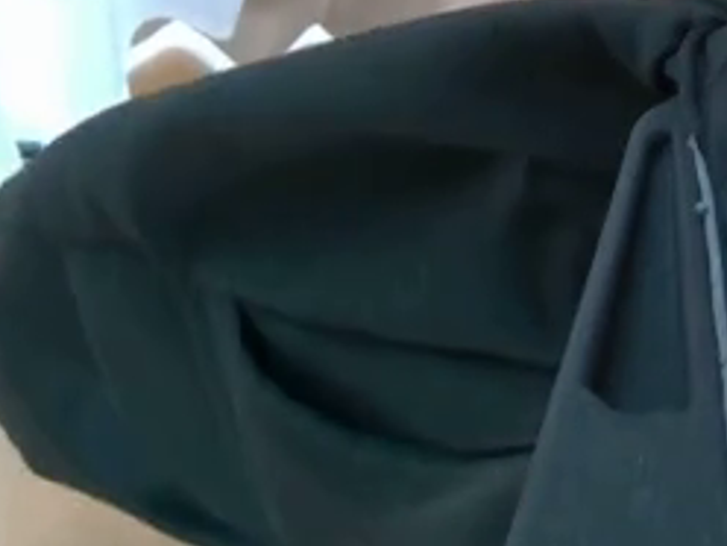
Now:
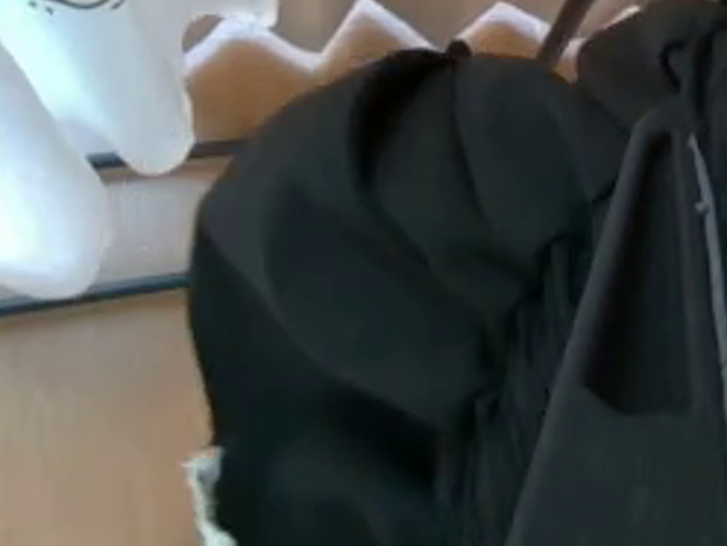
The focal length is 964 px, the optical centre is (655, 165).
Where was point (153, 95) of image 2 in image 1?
[107, 87]
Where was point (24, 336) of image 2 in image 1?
out of view
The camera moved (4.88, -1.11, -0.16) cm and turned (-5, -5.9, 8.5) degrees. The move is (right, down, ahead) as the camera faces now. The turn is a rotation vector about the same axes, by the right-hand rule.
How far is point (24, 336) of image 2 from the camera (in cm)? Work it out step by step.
Match in image 1: out of view, so can't triangulate
Depth by eye: about 110.0 cm
